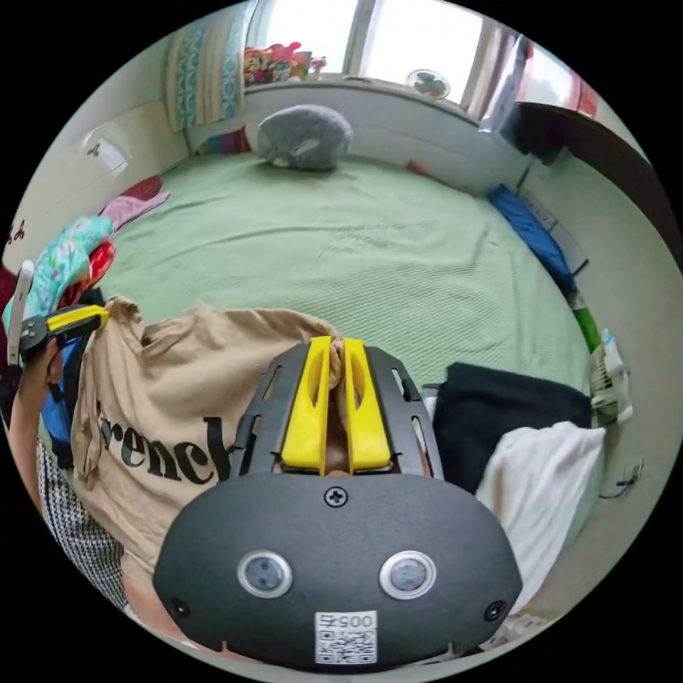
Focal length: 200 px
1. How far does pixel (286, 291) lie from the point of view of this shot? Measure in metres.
0.311 metres
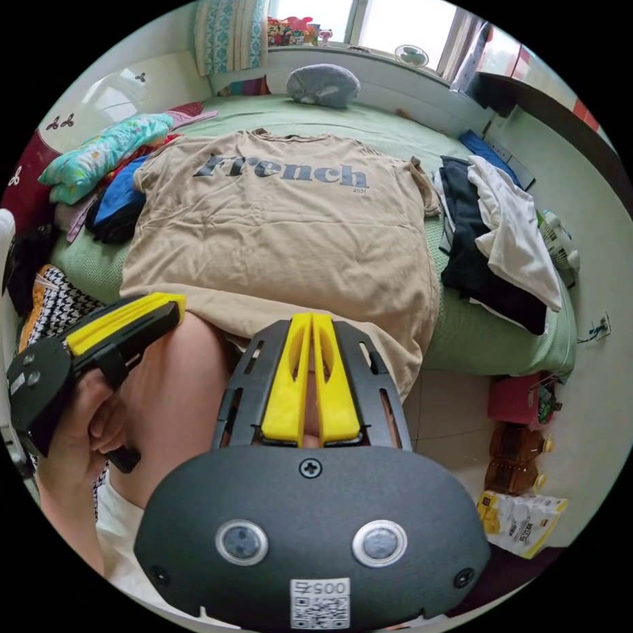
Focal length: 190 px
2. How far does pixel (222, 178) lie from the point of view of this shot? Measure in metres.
0.318 metres
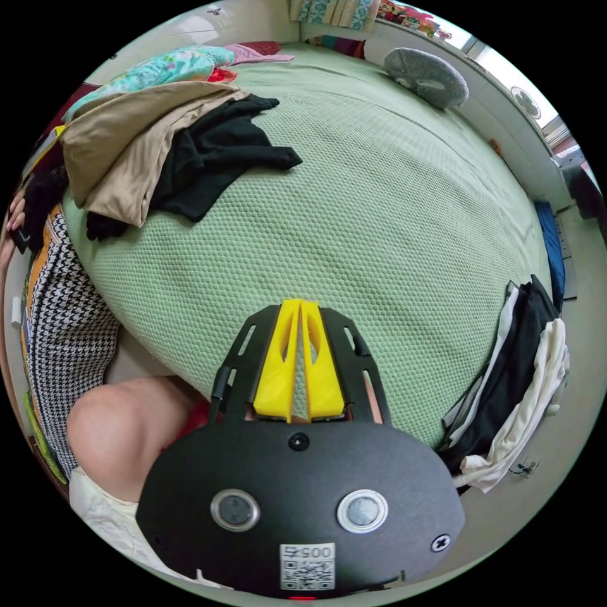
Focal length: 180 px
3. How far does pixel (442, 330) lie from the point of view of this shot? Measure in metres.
0.196 metres
